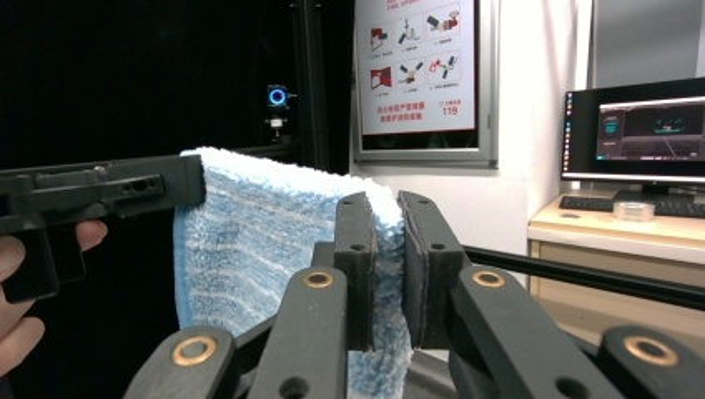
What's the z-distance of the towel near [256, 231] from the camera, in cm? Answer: 16.2 cm.
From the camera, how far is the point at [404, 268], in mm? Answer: 96 mm.
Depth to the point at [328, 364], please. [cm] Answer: 4.8 cm.
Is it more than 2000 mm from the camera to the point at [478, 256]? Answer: No.
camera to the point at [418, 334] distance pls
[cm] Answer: 8.2 cm.
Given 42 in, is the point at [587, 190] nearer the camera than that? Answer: No.
